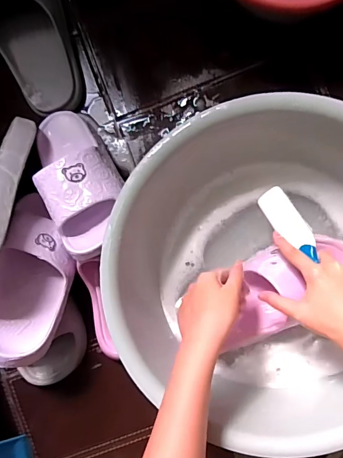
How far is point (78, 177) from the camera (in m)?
0.458
